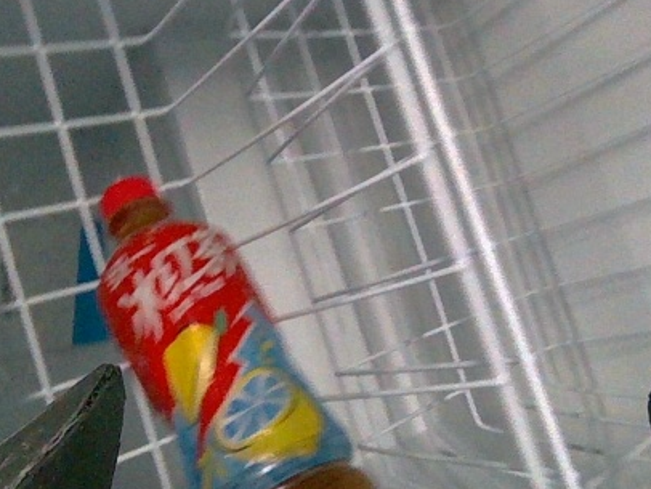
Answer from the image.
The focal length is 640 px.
Where along the depth axis is the spot at 133,233, counting from the camera? Answer in mm. Roughly is fine. Reply in plain English. Roughly 300 millimeters.
what depth is the drink seen at 225,416 at
Answer in mm. Roughly is fine. Reply in plain English. Roughly 243 millimeters.
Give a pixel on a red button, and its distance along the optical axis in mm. I can't tell, because I don't see any red button.
